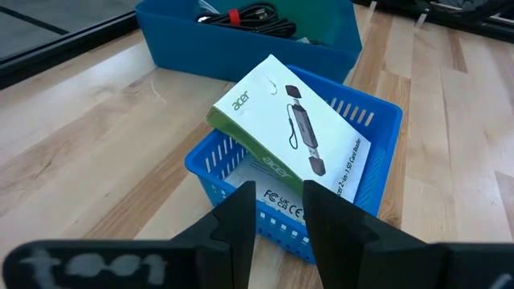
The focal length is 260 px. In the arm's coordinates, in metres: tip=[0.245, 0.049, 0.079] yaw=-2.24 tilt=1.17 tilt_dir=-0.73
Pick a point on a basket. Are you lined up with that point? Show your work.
Basket: pixel (372, 115)
Where the gripper would land if it went straight down: (255, 274)
Gap right in the picture ~ 0.097 m
Gap up in the picture ~ 0.120 m
Picture right, in the arm's axes = (cos(yaw), sin(yaw)) = (cos(-2.24), sin(-2.24)) = (-0.620, -0.784)
Picture up, in the arm's axes = (-sin(yaw), cos(yaw)) = (0.784, -0.620)
Move = gap right * picture right + gap up * picture up = 0.097 * (-0.620, -0.784) + 0.120 * (0.784, -0.620) = (0.034, -0.150) m
Goal = tip + move = (0.245, 0.049) + (0.034, -0.150) = (0.279, -0.101) m
Length of the move = sqrt(0.034**2 + (-0.150)**2) = 0.154 m
Lined up (within 0.02 m)? 0.154 >= 0.02, so no
